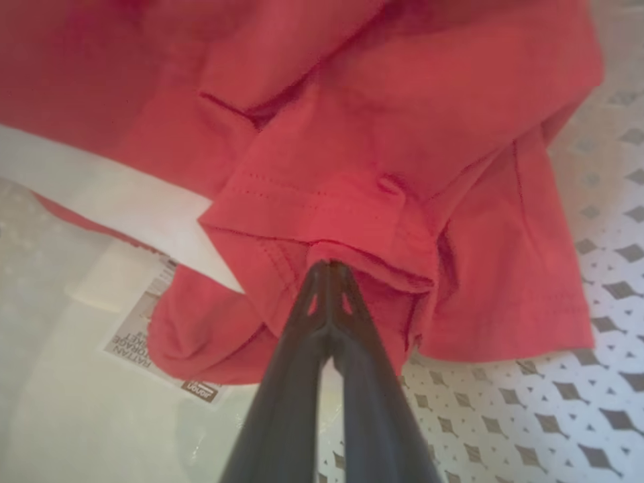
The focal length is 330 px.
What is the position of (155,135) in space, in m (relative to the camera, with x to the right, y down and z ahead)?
(-0.055, -0.035, 0.109)

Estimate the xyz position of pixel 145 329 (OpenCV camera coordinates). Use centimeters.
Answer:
(-7.9, 3.9, 15.1)

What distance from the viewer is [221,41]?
9.3 centimetres

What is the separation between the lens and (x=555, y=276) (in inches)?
4.16

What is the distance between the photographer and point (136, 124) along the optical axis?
10.8 cm

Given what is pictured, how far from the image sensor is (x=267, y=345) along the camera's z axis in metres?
0.128

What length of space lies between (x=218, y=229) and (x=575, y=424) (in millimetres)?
129

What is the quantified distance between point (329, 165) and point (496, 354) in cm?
8.9

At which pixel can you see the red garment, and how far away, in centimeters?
(396,133), 9.3 centimeters

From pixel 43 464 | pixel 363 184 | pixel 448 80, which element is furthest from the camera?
pixel 43 464

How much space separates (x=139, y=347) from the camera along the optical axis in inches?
6.00

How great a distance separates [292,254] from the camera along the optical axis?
0.372 feet

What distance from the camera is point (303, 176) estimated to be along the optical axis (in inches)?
4.07

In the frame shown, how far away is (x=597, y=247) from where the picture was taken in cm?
10.7

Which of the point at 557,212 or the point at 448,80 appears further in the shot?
the point at 557,212

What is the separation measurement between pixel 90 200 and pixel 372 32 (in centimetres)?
10.5

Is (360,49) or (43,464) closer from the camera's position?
(360,49)

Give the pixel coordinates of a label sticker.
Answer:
[138,339]

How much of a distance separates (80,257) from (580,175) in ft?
0.649
